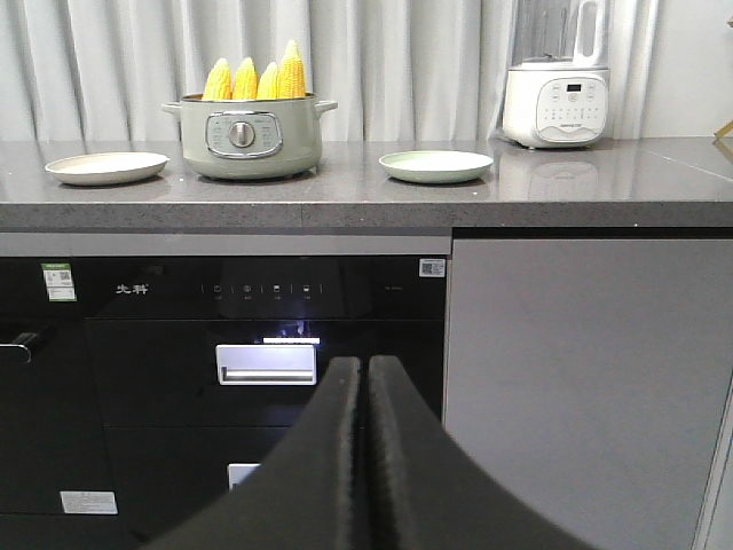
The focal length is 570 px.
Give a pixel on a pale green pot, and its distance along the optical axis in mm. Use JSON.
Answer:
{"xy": [249, 139], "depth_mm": 905}

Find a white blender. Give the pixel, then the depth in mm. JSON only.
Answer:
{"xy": [557, 87], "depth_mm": 1181}

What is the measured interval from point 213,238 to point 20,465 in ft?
1.905

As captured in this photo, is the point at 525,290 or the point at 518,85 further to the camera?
the point at 518,85

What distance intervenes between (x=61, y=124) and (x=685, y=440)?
5.076ft

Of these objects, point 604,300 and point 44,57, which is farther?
point 44,57

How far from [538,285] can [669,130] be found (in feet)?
2.610

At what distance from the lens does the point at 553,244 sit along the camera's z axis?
0.857 m

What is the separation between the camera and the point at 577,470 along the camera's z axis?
100.6 centimetres

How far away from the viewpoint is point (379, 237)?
0.866m

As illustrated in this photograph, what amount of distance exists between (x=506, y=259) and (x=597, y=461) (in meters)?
0.417

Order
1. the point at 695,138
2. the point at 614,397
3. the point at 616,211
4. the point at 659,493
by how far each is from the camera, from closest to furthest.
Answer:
the point at 616,211 → the point at 614,397 → the point at 659,493 → the point at 695,138

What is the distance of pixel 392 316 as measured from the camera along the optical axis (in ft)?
2.997

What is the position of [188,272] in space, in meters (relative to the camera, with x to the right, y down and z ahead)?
(-0.280, 0.022, 0.895)

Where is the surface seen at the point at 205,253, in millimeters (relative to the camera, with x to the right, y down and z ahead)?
(-250, -7, 882)

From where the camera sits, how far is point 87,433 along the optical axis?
1003 mm

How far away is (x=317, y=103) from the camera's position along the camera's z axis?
101.4 centimetres

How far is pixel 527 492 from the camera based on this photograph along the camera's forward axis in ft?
3.367

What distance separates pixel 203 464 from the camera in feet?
3.362
